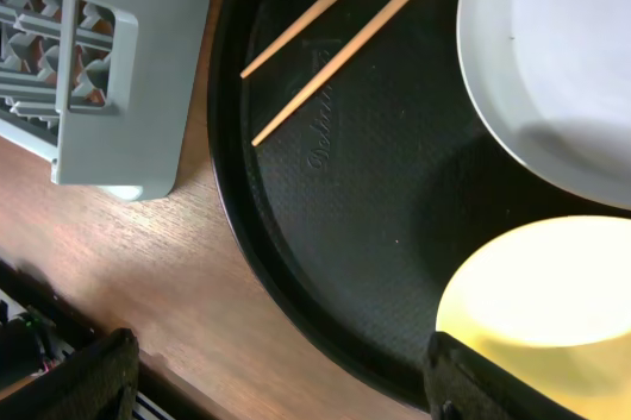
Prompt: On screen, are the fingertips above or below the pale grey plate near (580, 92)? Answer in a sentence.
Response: In the picture, the fingertips are below the pale grey plate near (580, 92).

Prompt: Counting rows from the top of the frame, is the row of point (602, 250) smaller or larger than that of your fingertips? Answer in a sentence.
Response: The row number is smaller for point (602, 250).

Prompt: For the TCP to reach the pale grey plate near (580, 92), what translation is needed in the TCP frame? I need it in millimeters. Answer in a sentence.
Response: You'd move 151 mm right, 44 mm up and 128 mm forward.

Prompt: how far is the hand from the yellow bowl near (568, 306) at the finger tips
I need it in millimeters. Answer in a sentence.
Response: I estimate 190 mm.

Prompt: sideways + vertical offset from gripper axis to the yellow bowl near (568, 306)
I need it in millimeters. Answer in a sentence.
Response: In the gripper's frame, pointing the fingers straight at the yellow bowl near (568, 306) calls for a shift of 154 mm right and 61 mm down.

